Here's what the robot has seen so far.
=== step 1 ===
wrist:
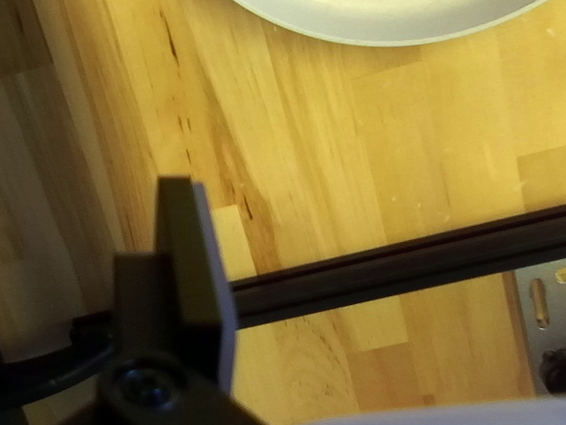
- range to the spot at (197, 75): 46.3 cm
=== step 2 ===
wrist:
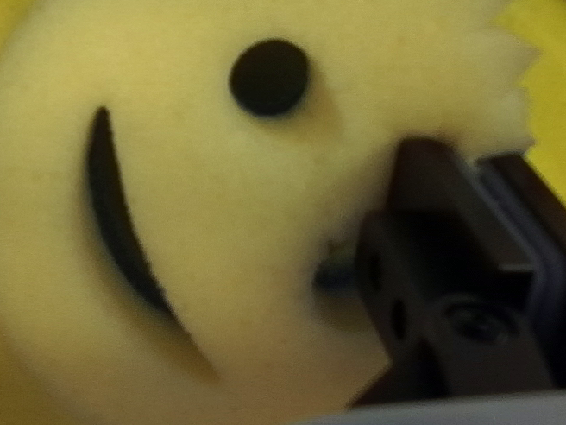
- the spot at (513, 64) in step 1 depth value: 47.8 cm
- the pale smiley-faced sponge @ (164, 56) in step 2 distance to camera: 16.1 cm
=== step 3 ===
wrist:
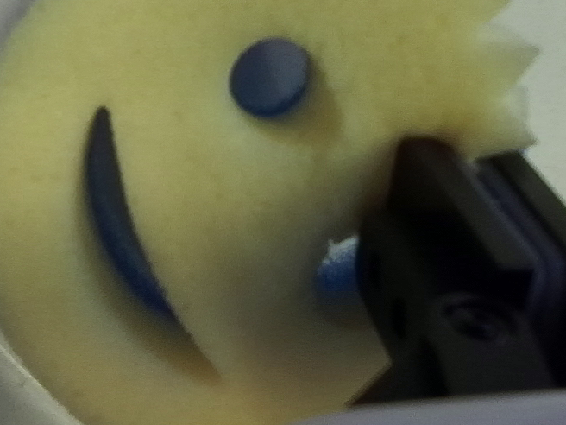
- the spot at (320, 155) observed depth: 15.7 cm
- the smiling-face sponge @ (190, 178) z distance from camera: 15.6 cm
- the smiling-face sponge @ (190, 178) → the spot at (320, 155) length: 2.2 cm
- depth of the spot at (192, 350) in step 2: 17.4 cm
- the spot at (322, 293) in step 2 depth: 16.8 cm
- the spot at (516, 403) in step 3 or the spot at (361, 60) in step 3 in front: the spot at (516, 403) in step 3
